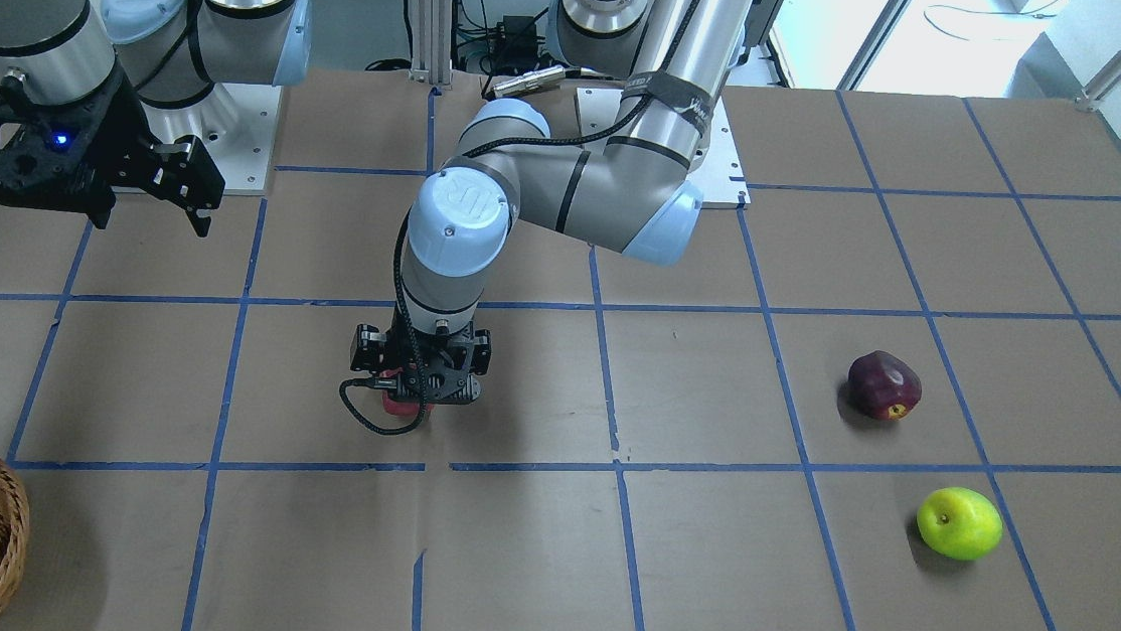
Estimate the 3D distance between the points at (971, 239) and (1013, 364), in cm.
22.4
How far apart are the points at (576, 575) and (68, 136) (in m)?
0.641
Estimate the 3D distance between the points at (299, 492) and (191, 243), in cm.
41.7
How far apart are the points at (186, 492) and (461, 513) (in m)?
0.324
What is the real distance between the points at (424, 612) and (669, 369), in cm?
44.5
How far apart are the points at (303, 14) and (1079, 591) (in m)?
1.174
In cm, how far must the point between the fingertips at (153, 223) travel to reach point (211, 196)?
9.3
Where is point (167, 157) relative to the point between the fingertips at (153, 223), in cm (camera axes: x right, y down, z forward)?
5.2, -3.4, -8.8
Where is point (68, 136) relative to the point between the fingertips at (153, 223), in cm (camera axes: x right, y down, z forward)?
1.5, -2.9, -15.6
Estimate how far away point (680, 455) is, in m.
0.876
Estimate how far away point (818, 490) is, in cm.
86.1
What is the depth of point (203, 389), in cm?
89.3
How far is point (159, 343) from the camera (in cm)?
91.8
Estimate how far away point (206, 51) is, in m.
0.917
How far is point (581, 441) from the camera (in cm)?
87.7
